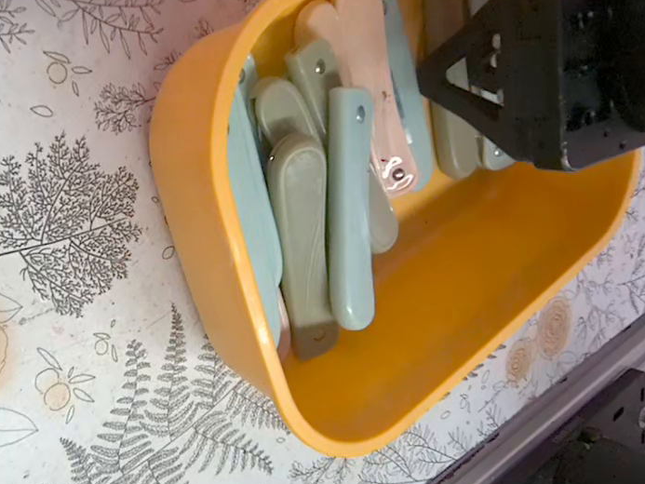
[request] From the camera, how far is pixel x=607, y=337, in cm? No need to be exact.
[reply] 52 cm
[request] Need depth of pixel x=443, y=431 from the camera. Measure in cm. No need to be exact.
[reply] 40 cm
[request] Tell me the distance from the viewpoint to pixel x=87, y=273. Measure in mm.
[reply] 227 mm
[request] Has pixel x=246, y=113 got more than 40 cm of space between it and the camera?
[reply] no
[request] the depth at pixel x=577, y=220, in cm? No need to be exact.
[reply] 36 cm
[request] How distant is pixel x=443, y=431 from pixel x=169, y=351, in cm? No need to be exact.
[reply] 20 cm
